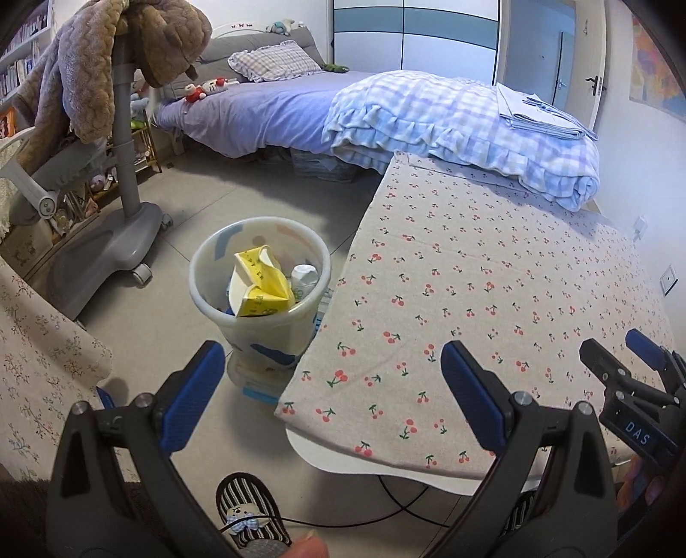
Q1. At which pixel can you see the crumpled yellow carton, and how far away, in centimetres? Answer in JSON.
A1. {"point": [262, 286], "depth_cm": 28.6}

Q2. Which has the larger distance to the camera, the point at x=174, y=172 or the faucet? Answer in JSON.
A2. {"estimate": null}

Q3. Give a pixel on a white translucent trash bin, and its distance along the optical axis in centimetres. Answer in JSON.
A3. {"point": [215, 275], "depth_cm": 36.8}

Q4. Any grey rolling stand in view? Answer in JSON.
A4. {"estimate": true}

